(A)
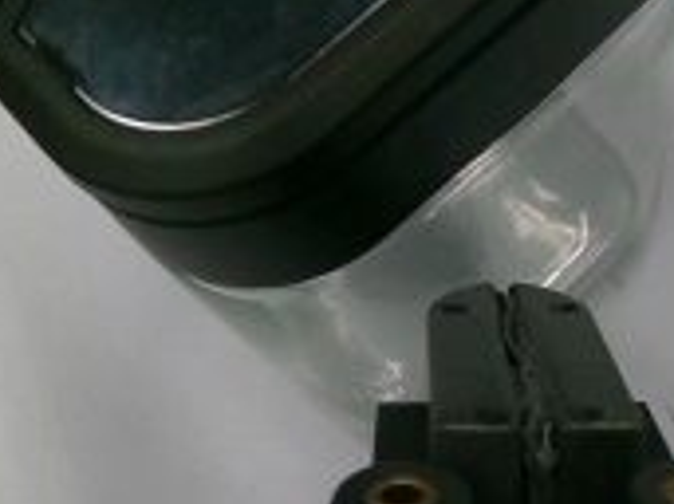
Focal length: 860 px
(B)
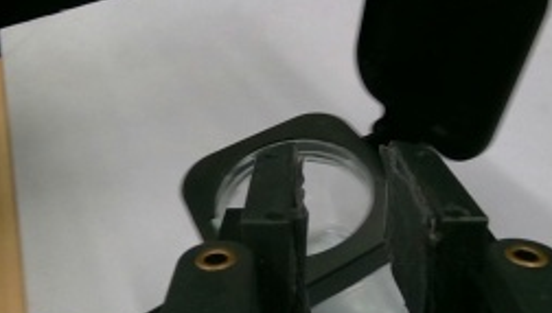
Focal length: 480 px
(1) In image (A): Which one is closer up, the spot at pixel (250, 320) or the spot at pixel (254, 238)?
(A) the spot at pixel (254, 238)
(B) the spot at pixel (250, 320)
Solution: (A) the spot at pixel (254, 238)
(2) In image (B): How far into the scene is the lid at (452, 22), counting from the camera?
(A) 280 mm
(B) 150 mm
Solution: (B) 150 mm
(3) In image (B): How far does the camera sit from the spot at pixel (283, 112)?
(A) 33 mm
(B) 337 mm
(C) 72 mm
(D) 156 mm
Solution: (B) 337 mm
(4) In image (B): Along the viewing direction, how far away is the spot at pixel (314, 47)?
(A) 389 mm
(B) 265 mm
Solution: (A) 389 mm
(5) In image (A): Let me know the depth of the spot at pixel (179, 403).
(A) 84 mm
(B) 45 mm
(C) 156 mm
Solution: (C) 156 mm
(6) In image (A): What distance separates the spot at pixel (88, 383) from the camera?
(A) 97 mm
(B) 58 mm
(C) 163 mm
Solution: (C) 163 mm
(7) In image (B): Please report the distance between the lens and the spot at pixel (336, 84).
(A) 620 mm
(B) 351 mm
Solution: (B) 351 mm
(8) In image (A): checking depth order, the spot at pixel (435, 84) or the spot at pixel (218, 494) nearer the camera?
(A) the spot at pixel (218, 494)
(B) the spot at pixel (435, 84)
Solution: (B) the spot at pixel (435, 84)
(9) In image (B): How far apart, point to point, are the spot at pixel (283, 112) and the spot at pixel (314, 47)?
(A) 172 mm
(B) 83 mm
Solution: (B) 83 mm
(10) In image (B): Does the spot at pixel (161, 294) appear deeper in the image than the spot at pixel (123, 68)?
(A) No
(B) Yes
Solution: (A) No
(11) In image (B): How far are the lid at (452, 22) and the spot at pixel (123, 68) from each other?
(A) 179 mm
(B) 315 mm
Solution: (B) 315 mm
